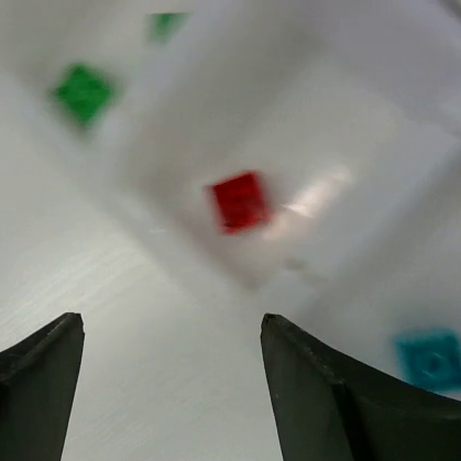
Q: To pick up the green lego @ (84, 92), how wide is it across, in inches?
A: It's about 1.5 in across.
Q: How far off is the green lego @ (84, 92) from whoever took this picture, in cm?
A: About 29.4 cm from the camera.
